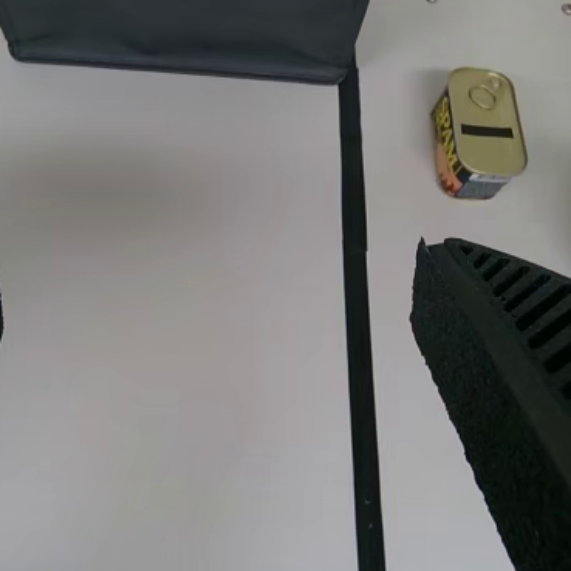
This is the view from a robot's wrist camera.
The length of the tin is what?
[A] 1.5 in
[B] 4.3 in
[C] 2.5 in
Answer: B
